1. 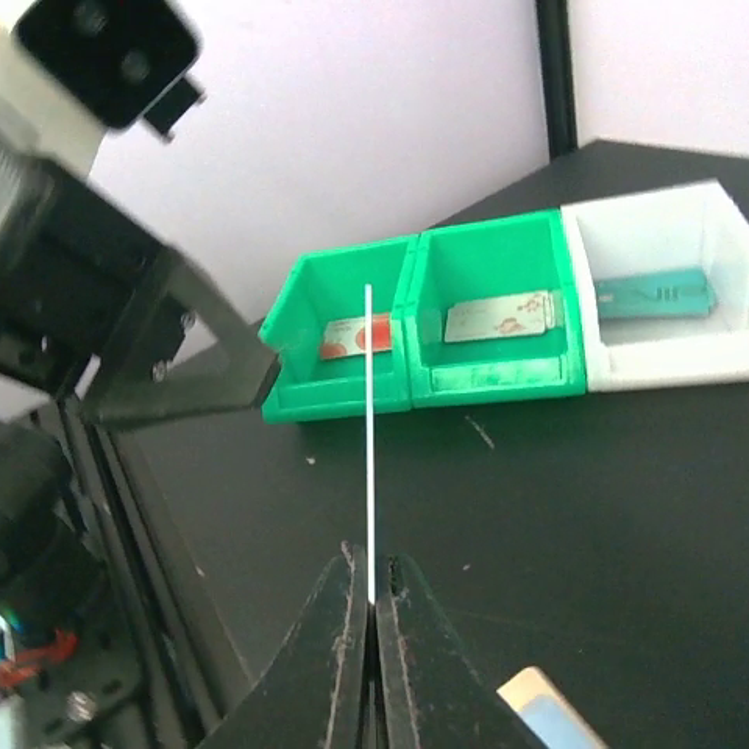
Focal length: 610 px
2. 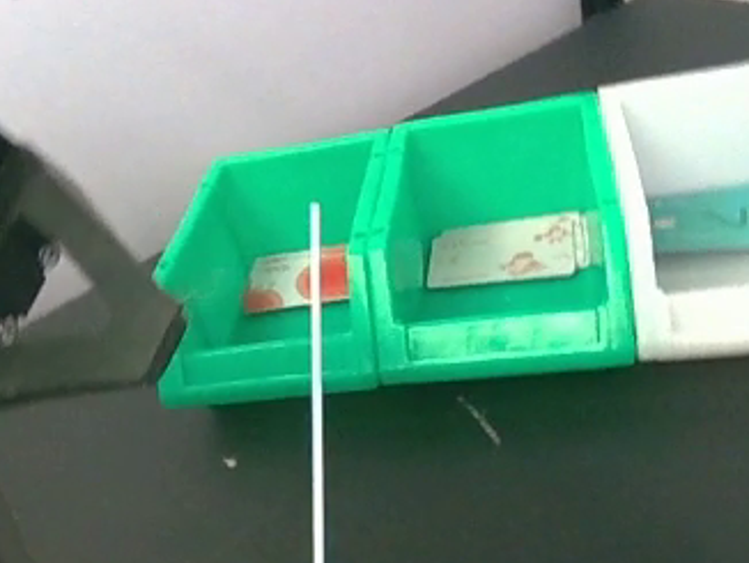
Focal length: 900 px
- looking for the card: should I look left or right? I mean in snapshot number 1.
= right
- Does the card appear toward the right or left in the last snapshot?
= right
